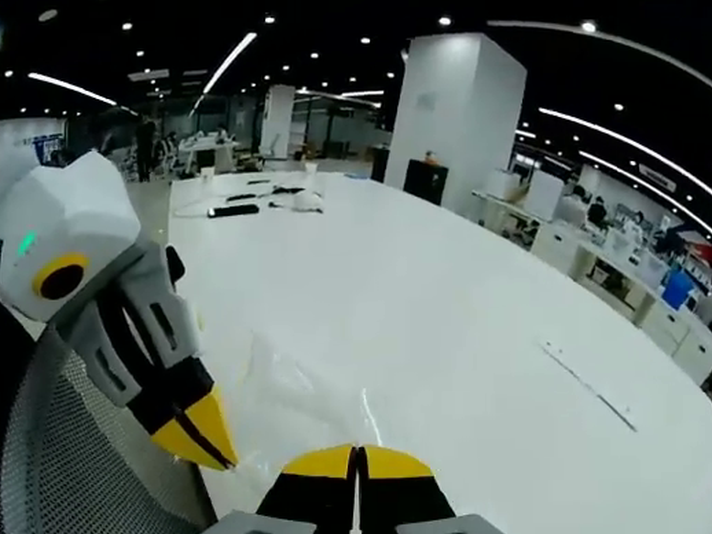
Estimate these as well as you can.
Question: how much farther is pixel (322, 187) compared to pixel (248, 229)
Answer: Pixel (322, 187) is 592 mm farther back.

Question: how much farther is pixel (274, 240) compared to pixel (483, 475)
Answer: Pixel (274, 240) is 475 mm farther back.

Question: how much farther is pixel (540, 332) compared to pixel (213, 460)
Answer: Pixel (540, 332) is 387 mm farther back.

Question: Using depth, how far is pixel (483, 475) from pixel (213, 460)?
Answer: That's roughly 275 mm.

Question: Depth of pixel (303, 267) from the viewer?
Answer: 601 mm or so.

